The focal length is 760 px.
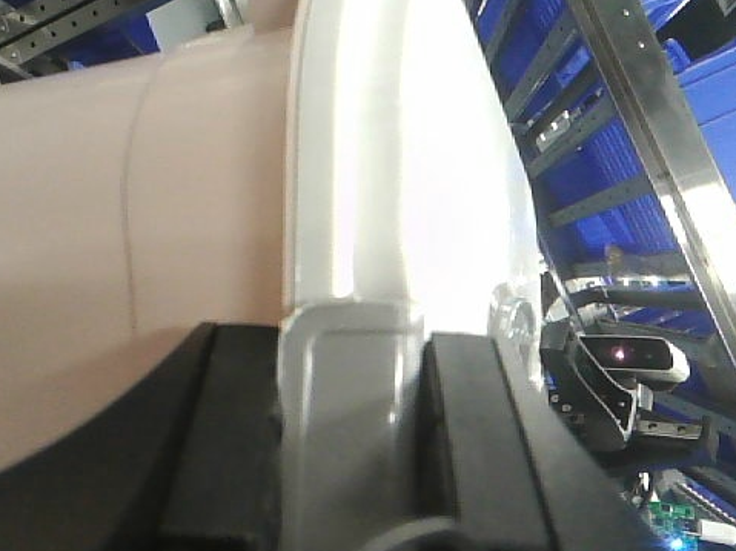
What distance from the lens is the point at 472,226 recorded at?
0.458 ft

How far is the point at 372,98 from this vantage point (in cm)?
10.5

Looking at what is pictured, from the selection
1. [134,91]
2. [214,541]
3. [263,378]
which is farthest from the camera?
[134,91]

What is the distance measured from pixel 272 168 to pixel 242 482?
1.94 inches

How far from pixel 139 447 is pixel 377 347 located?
0.032 m

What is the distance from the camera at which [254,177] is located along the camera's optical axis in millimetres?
110

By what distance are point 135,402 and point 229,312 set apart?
0.025 meters

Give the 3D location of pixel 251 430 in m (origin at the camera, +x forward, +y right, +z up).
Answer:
(0.083, -0.013, -0.017)

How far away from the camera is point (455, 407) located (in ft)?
0.294

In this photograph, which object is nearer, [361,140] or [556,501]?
[556,501]

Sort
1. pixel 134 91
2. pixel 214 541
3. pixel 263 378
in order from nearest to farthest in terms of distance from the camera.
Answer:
1. pixel 214 541
2. pixel 263 378
3. pixel 134 91

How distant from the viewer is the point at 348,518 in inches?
3.66

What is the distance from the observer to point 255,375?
9.2cm

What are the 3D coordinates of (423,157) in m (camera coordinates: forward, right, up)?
(0.111, 0.008, 0.018)

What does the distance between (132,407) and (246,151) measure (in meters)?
0.044

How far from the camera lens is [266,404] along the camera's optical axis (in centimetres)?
8.8

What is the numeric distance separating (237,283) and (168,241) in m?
0.013

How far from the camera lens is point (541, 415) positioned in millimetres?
92

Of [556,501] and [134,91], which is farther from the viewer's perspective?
[134,91]

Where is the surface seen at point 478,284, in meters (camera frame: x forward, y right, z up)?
(0.137, 0.020, -0.002)

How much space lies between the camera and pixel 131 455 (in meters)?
0.075

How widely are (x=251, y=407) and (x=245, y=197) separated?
0.036 meters

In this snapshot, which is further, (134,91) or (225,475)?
(134,91)
